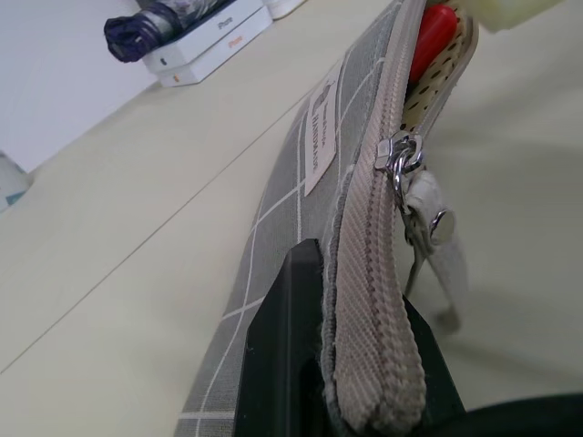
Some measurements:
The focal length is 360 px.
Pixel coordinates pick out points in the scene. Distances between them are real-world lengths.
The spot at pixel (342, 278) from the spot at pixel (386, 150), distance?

Approximately 2.9 cm.

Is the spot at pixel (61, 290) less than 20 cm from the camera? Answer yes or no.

No

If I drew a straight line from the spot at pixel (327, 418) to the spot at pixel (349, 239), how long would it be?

Roughly 3.1 cm.

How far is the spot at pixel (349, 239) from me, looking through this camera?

Around 6.8 cm.

